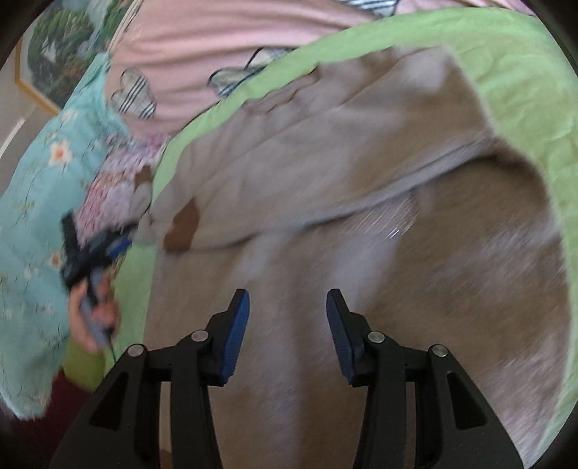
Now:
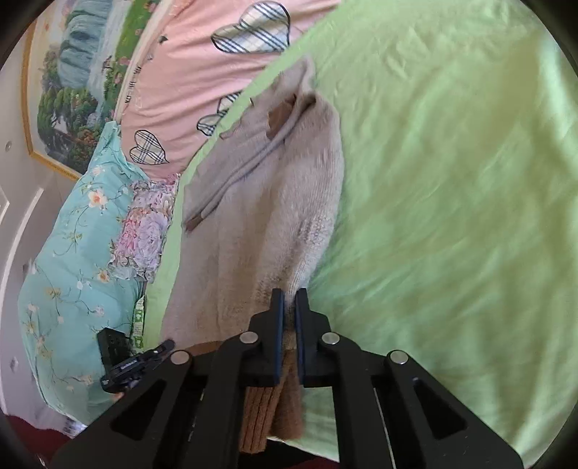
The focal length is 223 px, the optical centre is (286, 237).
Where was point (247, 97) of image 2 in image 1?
[307, 59]
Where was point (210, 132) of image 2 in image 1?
[227, 91]
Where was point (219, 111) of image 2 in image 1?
[251, 65]
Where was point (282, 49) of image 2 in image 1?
[381, 15]
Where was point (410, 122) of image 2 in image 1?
out of view
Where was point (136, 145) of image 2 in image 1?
[121, 89]
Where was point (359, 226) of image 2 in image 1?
out of view
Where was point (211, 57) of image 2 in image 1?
out of view
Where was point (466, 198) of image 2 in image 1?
out of view
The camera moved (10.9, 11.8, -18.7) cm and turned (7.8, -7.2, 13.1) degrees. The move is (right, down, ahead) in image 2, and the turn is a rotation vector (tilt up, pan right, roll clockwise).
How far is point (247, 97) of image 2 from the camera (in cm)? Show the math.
Same point in image 1: (307, 59)
Lens distortion: too large to triangulate
Depth: about 50.0 cm
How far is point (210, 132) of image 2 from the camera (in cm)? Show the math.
Same point in image 1: (227, 91)
Lens distortion: too large to triangulate
Depth: about 65.0 cm
